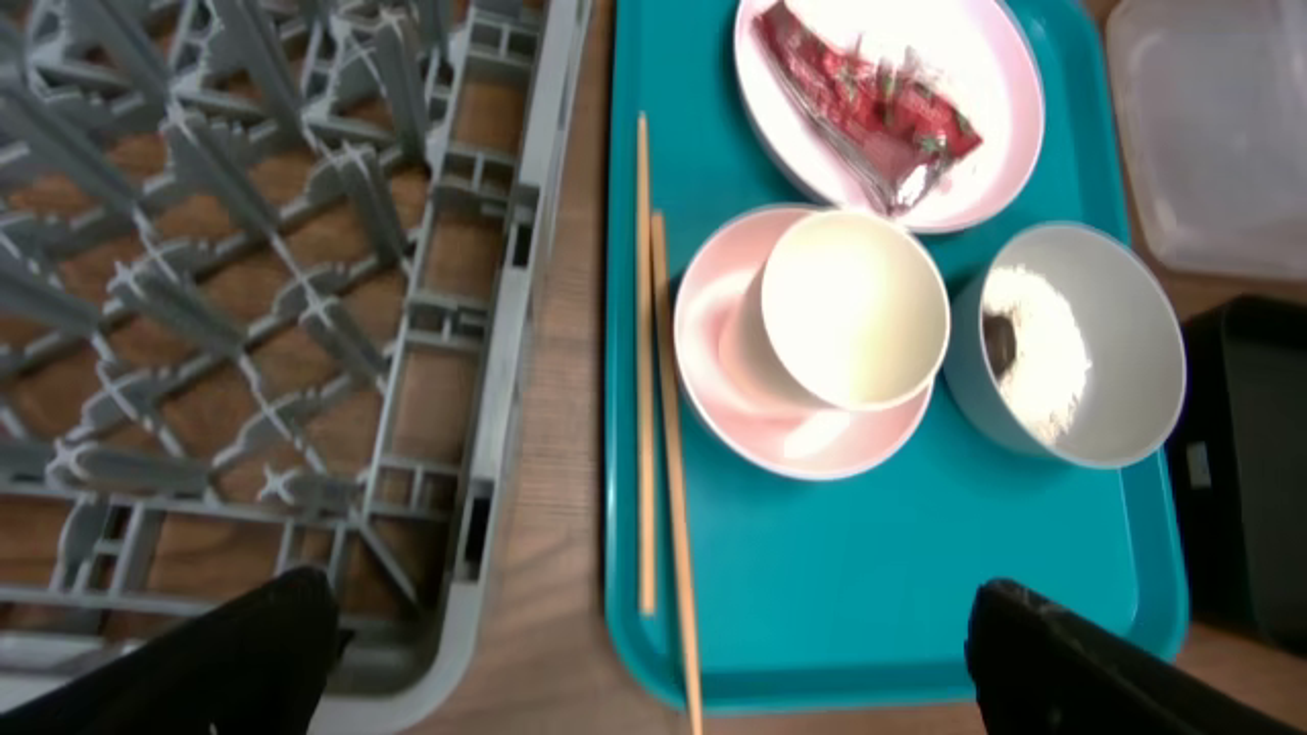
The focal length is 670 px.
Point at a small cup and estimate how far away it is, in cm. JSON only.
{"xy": [838, 325], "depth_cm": 24.7}
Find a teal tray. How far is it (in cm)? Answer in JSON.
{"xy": [842, 564], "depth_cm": 31.5}
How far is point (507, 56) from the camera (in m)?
0.319
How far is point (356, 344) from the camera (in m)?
0.238
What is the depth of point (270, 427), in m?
0.255
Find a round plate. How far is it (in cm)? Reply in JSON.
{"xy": [828, 446], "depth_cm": 29.4}
